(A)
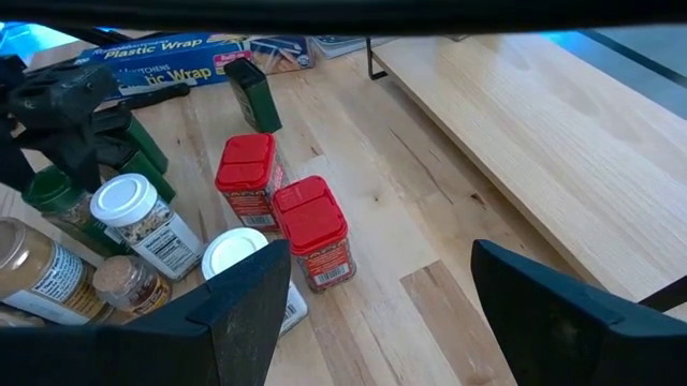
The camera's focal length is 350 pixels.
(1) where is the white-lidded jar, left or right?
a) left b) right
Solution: a) left
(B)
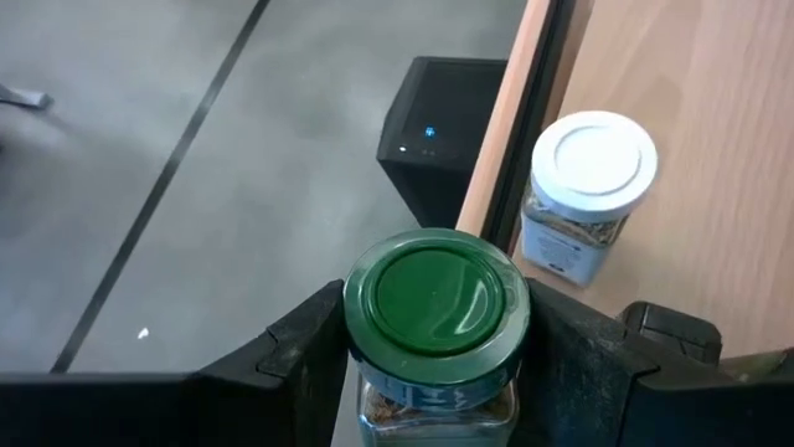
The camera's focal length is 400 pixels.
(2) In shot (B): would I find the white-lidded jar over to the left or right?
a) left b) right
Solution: b) right
